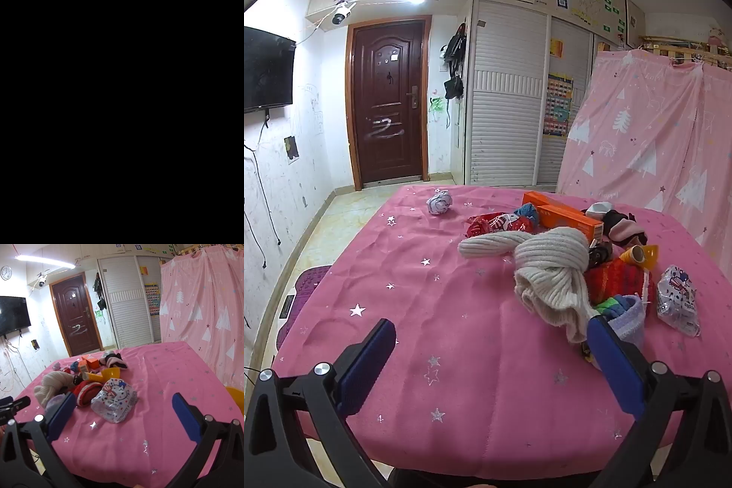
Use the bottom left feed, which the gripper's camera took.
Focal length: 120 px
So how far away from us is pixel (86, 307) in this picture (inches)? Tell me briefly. The distance from the camera to pixel (86, 307) is 93.8 inches.
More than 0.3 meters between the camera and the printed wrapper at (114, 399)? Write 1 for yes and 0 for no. 0
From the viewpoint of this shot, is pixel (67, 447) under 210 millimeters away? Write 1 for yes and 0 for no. 1
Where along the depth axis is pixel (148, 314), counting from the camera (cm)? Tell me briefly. Measured from the camera, pixel (148, 314) is 206.8 centimeters away.
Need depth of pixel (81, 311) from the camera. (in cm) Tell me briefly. The distance between the lens and pixel (81, 311) is 241.0 centimeters.
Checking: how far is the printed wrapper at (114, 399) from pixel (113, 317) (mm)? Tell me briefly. A straight line from the printed wrapper at (114, 399) to pixel (113, 317) would be 2059 millimeters long.
